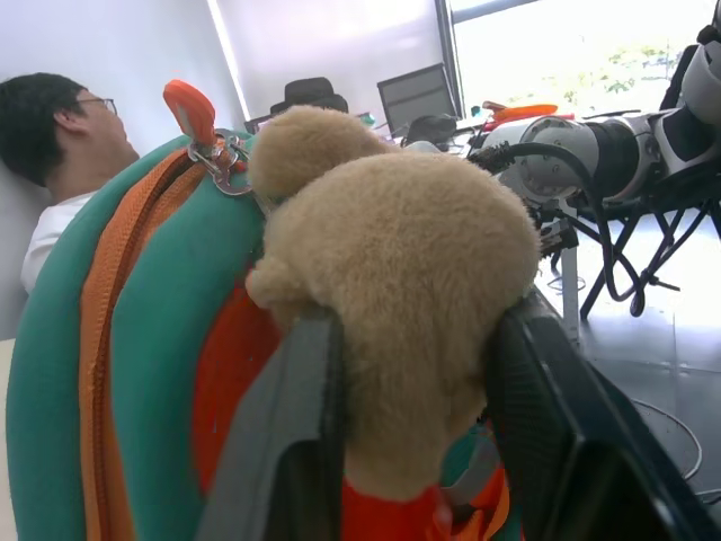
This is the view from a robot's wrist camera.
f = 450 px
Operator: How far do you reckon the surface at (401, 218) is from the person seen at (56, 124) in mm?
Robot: Around 1030 mm
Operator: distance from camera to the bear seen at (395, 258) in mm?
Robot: Around 79 mm
